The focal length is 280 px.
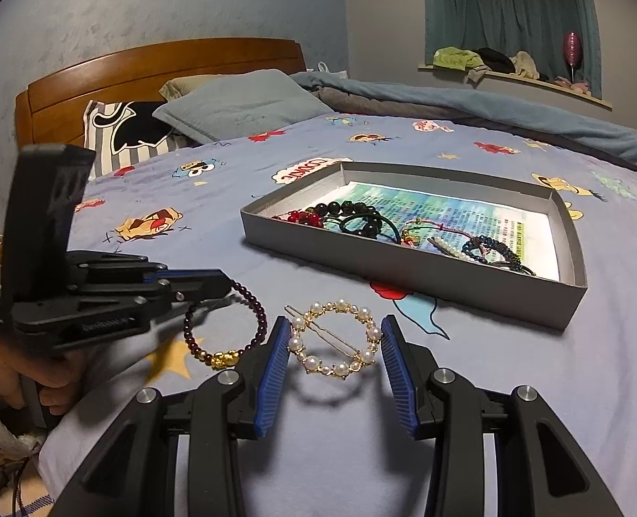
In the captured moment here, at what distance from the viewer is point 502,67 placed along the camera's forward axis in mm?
1427

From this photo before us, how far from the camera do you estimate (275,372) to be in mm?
90

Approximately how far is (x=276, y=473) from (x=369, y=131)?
2.707ft

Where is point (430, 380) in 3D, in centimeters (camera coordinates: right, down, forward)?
(3.3, 3.6, 7.3)

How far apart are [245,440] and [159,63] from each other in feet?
4.79

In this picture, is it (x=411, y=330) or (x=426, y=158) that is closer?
(x=411, y=330)

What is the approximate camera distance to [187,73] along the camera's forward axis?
1037 mm

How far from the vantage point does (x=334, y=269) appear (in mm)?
217

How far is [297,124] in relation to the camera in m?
0.89

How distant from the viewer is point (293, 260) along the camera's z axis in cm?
23.8

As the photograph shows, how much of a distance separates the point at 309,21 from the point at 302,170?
198.6 cm

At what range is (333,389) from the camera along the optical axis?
12.6 centimetres

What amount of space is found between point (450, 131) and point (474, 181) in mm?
621

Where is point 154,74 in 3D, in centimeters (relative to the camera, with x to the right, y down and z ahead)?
(-76.3, -83.4, 91.3)

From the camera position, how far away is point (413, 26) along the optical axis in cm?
158.8

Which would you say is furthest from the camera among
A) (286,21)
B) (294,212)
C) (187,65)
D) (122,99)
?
(286,21)

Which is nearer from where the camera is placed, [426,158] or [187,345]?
[187,345]

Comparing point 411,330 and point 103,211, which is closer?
point 411,330

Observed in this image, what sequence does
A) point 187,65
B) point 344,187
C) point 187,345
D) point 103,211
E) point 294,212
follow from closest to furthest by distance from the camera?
point 187,345
point 294,212
point 344,187
point 103,211
point 187,65

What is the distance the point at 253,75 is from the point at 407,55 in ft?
4.97

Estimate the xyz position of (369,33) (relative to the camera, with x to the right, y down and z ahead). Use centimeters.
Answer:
(40.8, -195.7, 182.8)

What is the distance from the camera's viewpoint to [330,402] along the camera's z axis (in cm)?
12.0

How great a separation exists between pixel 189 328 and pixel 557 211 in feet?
1.14
